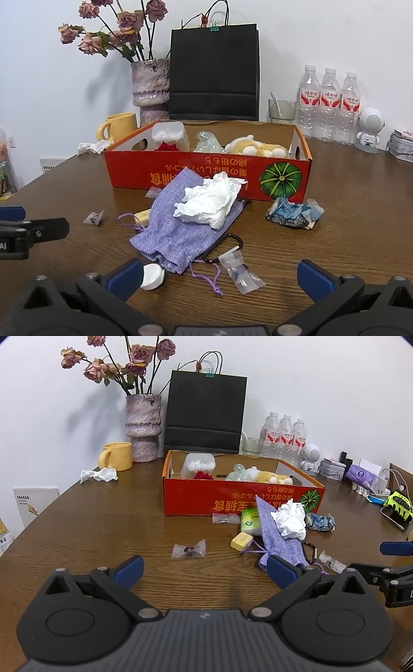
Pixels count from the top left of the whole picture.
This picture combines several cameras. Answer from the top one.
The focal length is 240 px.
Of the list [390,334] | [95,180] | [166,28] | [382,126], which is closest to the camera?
[390,334]

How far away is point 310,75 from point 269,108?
0.164 metres

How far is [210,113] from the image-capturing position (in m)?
0.673

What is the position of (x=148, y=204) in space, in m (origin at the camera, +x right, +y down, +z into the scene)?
(-0.089, 0.054, 0.350)

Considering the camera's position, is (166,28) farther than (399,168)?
Yes

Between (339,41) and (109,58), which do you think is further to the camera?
(109,58)

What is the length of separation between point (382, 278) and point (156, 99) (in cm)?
71.3

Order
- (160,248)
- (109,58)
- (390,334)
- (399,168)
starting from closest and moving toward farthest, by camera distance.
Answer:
(390,334), (160,248), (399,168), (109,58)

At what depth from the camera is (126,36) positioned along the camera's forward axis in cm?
57.2

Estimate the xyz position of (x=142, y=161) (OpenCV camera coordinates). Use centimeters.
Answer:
(-10.1, -1.2, 36.9)

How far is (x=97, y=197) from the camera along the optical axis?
380 mm

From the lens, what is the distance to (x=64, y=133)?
1.058 metres

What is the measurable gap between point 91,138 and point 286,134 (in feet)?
2.859

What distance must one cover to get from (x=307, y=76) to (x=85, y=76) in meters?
0.887

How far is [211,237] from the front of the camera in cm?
26.1

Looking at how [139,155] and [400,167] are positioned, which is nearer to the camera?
[139,155]

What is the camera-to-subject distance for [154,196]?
0.363 m

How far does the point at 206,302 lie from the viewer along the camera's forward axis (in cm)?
18.8

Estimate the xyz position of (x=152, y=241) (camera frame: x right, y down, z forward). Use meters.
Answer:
(-0.058, 0.075, 0.235)

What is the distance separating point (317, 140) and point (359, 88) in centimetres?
23.3

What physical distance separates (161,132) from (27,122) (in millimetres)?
1247

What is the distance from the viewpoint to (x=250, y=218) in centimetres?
30.8

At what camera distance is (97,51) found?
2.000 ft
